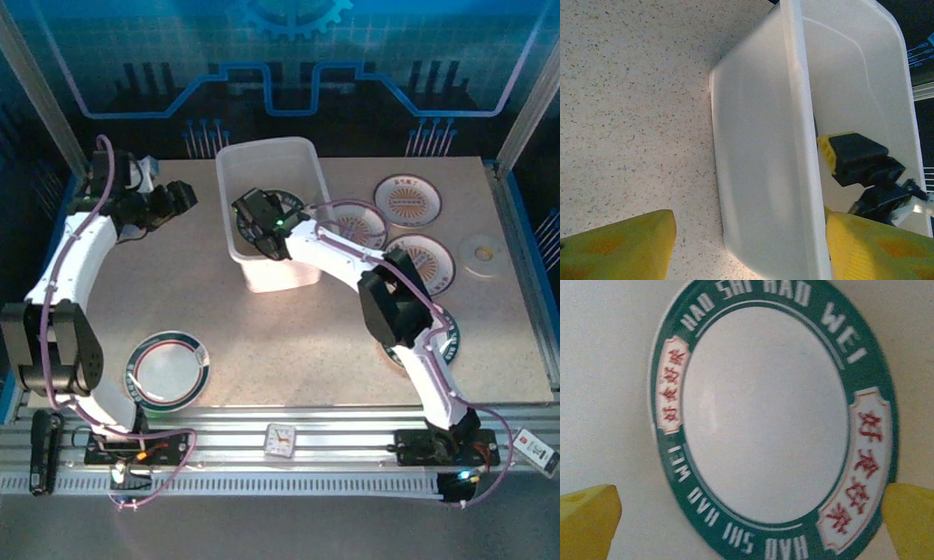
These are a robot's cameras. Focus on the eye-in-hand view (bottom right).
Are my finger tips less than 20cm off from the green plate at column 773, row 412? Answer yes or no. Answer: yes
